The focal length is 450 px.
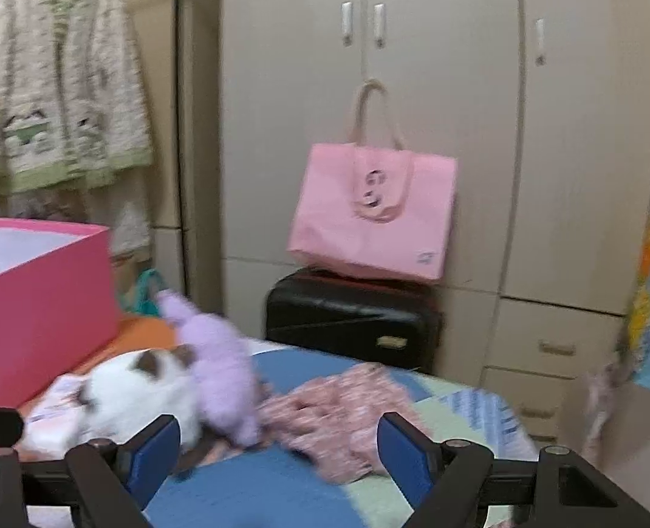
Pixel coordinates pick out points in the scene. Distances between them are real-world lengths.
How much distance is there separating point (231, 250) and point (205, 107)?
0.463 meters

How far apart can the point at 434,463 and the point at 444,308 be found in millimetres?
995

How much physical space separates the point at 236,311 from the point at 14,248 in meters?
0.800

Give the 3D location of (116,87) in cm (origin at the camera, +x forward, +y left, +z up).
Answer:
(106.6, 54.0, 49.3)

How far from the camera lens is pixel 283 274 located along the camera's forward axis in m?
1.139

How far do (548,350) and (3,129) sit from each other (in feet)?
4.627

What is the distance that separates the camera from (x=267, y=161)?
1.068 metres

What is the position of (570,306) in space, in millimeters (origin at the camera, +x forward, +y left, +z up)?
(977, -594, -84)

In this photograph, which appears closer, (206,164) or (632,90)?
(632,90)

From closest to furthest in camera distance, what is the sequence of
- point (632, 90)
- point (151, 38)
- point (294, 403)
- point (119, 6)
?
point (294, 403) < point (632, 90) < point (119, 6) < point (151, 38)

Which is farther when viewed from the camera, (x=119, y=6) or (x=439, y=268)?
(x=119, y=6)

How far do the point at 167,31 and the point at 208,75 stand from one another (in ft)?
0.617

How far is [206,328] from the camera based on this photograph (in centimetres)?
29.6

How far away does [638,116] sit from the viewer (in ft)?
2.663

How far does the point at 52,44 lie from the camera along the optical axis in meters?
0.883

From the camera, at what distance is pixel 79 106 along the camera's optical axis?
0.999 meters

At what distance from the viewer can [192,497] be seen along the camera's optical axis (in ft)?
0.761

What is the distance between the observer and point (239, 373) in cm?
28.0

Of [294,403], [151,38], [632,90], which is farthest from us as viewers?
[151,38]

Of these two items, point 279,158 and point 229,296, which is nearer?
point 279,158

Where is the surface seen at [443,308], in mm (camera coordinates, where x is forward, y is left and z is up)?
(1057, -285, -102)

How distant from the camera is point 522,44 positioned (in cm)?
84.6

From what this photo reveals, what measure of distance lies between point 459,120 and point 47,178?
3.135ft
